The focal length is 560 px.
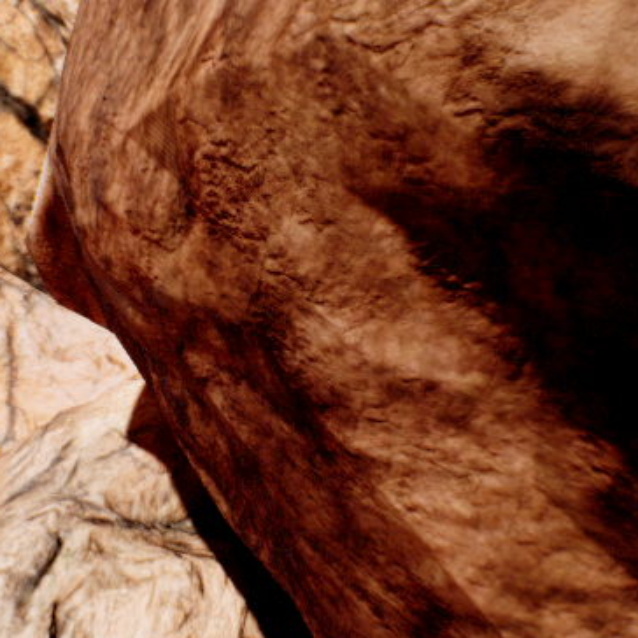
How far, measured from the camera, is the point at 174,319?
3.62 metres

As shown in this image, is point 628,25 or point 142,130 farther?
point 142,130

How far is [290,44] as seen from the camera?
7.00ft

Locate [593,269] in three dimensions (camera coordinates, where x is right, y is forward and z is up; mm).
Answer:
(834, 1833, 160)

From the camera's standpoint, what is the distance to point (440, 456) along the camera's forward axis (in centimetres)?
265

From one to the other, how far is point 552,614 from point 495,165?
198cm

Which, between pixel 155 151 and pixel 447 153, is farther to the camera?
pixel 155 151

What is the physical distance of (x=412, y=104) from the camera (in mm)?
1931

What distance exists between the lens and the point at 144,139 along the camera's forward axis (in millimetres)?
3062

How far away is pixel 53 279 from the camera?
6.51 metres

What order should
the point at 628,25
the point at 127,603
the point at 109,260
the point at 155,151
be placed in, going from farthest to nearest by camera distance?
the point at 127,603
the point at 109,260
the point at 155,151
the point at 628,25

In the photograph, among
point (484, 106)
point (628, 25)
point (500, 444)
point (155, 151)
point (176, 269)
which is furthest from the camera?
point (176, 269)

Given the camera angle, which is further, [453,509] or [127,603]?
[127,603]

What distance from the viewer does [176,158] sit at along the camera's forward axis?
285 cm

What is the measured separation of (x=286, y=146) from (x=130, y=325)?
100 inches

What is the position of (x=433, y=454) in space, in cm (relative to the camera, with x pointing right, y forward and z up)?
(51, 266, -61)

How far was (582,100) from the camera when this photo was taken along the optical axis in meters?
1.63

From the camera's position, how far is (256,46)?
7.39 feet

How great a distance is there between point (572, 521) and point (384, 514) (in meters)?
0.87

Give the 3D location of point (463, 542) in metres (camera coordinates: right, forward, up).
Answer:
(0.65, 2.73, -1.02)

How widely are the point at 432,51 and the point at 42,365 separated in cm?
1835

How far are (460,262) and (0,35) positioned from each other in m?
26.7

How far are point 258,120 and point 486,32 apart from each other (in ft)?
3.35
